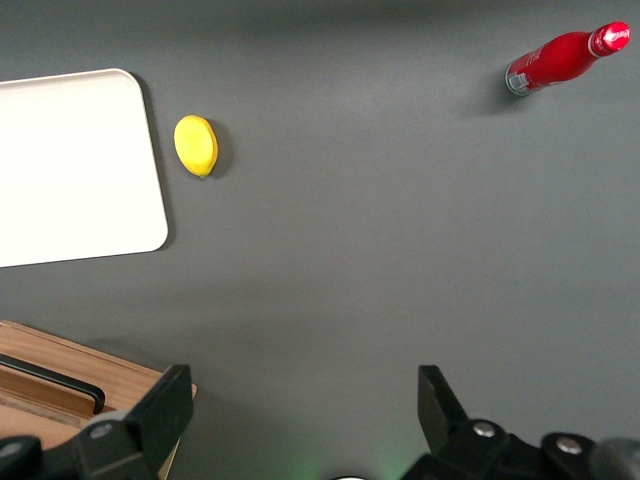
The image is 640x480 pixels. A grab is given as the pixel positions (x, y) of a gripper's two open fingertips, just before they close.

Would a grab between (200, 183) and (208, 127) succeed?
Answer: No

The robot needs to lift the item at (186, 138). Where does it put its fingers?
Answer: [[174, 149], [227, 147]]

